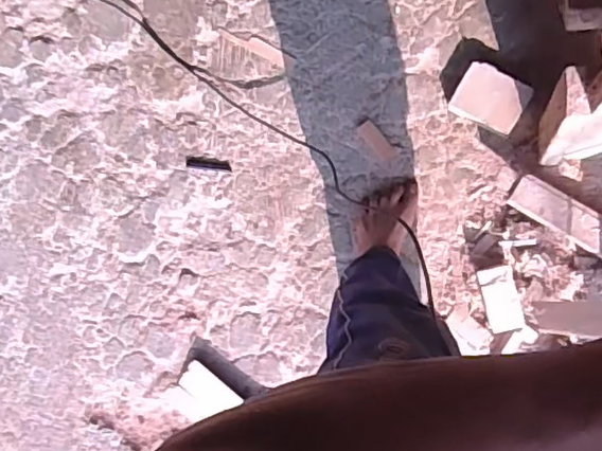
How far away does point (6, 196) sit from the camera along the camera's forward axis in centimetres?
136.8

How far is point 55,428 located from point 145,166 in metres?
0.561

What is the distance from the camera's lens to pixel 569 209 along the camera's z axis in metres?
1.078

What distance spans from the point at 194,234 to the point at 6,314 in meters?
0.434

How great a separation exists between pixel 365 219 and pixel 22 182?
0.727 meters

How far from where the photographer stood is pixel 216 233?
1300 millimetres

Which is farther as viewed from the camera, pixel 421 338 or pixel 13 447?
pixel 13 447

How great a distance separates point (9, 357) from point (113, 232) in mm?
340

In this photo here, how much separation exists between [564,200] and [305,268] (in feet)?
1.587

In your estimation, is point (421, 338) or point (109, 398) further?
point (109, 398)

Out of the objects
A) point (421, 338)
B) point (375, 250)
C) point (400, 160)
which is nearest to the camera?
point (421, 338)

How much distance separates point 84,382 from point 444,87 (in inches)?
36.39

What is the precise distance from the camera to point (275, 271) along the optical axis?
1274 millimetres

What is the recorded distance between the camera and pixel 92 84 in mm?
1364

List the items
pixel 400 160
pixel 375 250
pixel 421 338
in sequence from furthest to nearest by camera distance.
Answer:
1. pixel 400 160
2. pixel 375 250
3. pixel 421 338

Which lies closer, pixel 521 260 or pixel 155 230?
pixel 521 260

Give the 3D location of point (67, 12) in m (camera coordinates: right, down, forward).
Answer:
(-0.502, -0.458, 1.386)

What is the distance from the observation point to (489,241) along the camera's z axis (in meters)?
1.180

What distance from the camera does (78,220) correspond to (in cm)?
133.8

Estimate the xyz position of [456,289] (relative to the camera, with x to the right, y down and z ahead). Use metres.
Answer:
(0.285, 0.118, 1.184)

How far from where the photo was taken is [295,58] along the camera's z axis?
1290 millimetres

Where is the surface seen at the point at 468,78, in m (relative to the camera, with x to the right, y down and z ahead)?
(0.306, -0.267, 1.174)

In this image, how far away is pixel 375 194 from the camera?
4.063 ft
